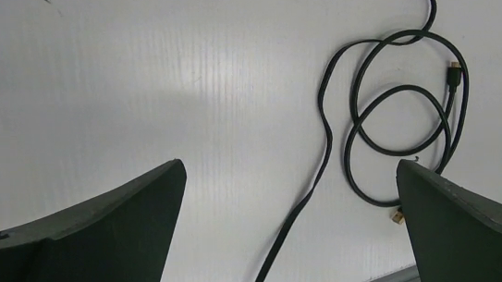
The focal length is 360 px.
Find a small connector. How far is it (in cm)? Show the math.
Location: (454, 70)
Edges: (454, 61), (454, 91)
Size in the image = 91 - 61 = 30 px
True size ~ 3.2 cm
Depth = focal length * true size / size in the image = 360 * 3.2 / 30 = 38.4 cm
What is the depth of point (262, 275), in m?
0.32
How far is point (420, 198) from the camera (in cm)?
12.0
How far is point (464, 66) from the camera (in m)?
0.38
